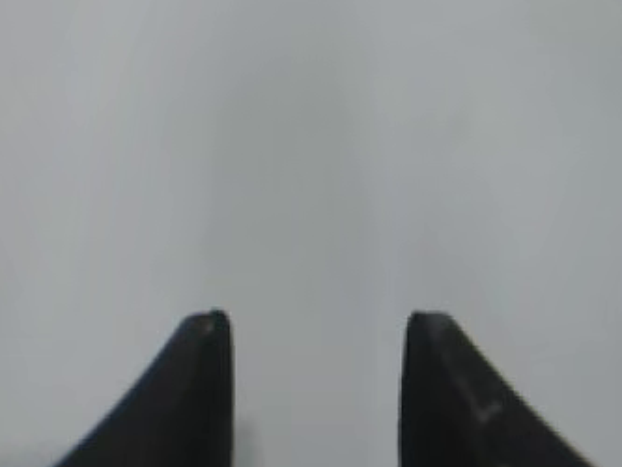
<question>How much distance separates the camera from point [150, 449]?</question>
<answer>0.086 m</answer>
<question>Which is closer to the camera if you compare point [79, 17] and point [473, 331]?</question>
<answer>point [473, 331]</answer>
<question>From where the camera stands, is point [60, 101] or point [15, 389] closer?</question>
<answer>point [15, 389]</answer>
